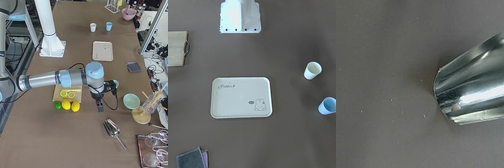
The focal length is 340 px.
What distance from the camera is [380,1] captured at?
1.392 feet

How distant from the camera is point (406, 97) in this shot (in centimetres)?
42.0

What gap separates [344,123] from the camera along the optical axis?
41.3 centimetres

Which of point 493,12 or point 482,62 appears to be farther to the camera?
point 493,12

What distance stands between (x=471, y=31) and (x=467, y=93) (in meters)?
0.082

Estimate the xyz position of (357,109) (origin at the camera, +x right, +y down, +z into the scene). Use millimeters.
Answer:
(-74, 30, 415)

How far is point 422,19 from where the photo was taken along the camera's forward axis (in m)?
0.427

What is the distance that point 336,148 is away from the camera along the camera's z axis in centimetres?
41.0

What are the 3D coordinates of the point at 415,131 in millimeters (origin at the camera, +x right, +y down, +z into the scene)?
(-6, 57, 418)

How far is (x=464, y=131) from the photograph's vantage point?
42.2cm

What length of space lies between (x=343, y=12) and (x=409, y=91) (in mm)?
127

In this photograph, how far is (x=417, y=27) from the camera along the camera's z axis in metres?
0.426

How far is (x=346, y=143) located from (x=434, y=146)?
0.104 m

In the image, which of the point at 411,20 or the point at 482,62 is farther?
the point at 411,20

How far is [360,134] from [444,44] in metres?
0.149

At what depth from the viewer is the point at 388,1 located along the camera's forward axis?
1.394 ft

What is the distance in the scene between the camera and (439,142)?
419 mm

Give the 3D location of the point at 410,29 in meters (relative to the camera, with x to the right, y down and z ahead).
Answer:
(-0.012, -0.068, 0.425)

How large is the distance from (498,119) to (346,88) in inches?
7.42

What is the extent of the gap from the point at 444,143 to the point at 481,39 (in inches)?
5.40
